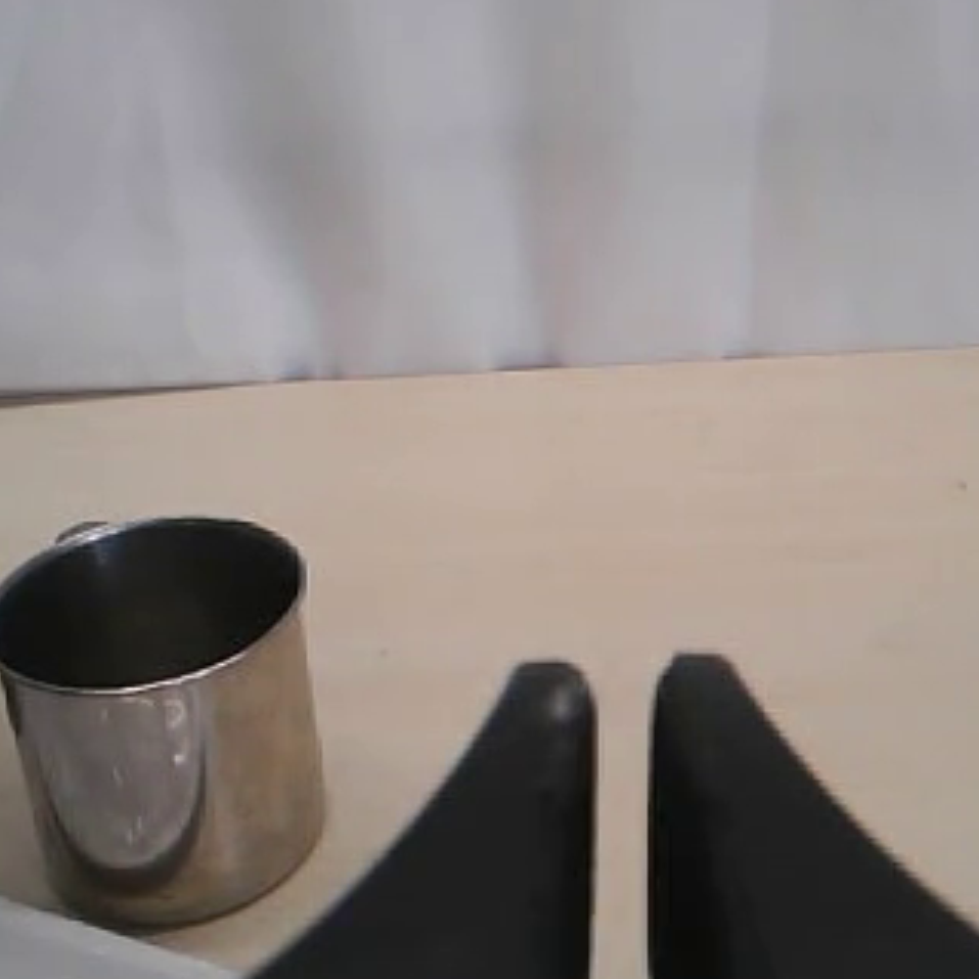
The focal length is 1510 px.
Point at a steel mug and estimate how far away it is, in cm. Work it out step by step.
Location: (148, 652)
Edge pixels: (135, 523), (169, 921)
Span in pixels = √((169 − 135)² + (921 − 523)²) = 399 px
Actual span ≈ 10.9 cm
Depth = focal length × actual span ÷ span in pixels = 1510 × 10.9 ÷ 399 = 41.3 cm
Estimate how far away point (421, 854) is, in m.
0.085
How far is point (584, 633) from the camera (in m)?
0.525
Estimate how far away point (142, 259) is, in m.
0.692
